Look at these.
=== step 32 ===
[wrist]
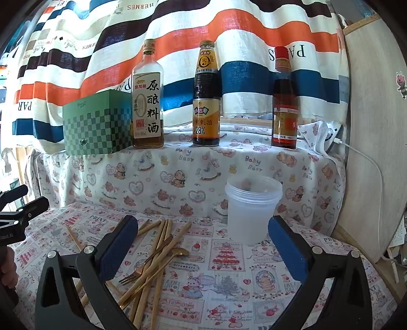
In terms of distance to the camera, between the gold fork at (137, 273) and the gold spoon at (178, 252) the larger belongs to the gold spoon.
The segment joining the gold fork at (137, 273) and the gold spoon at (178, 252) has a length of seven centimetres.
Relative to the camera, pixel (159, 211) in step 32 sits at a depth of thirty-three centimetres.
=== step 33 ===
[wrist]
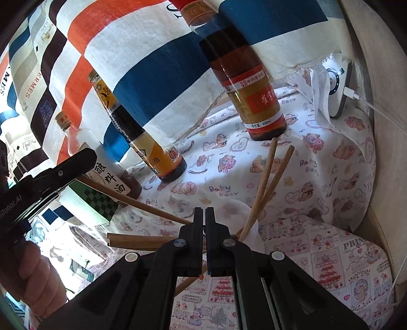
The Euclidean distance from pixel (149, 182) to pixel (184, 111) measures twenty-one centimetres.
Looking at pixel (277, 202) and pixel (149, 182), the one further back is pixel (149, 182).
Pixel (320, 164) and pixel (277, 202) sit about nine centimetres from each other.
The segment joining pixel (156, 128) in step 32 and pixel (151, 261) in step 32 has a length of twenty-five centimetres.
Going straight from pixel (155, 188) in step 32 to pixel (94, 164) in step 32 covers sixteen centimetres.
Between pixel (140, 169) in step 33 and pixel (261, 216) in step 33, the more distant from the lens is pixel (140, 169) in step 33.
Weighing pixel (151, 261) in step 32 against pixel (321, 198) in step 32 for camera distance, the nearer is pixel (151, 261) in step 32.
